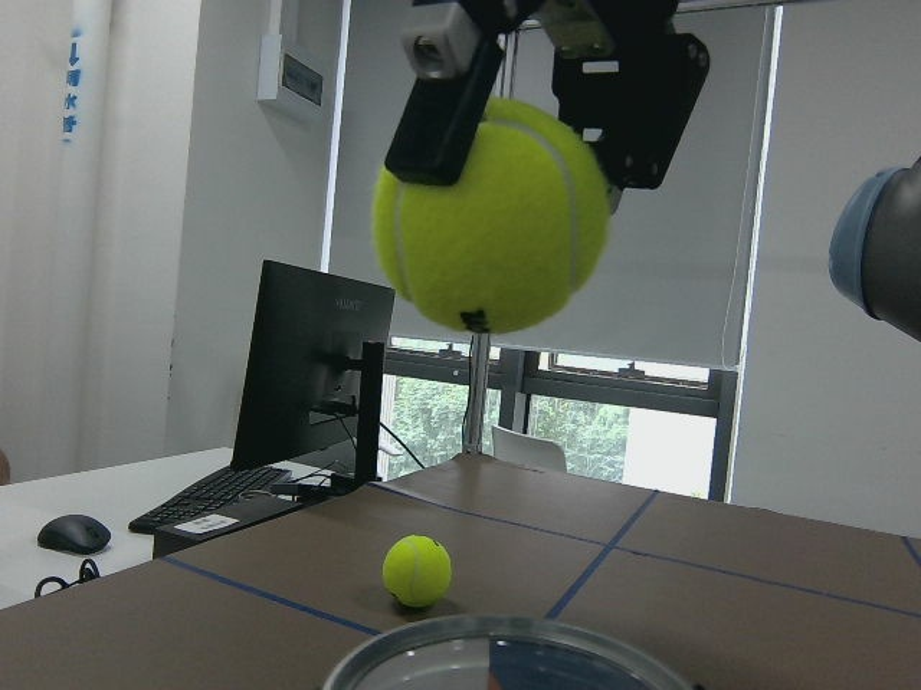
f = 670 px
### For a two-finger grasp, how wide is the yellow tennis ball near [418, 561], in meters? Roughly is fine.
roughly 0.07 meters

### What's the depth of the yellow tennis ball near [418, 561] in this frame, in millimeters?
roughly 642 millimeters

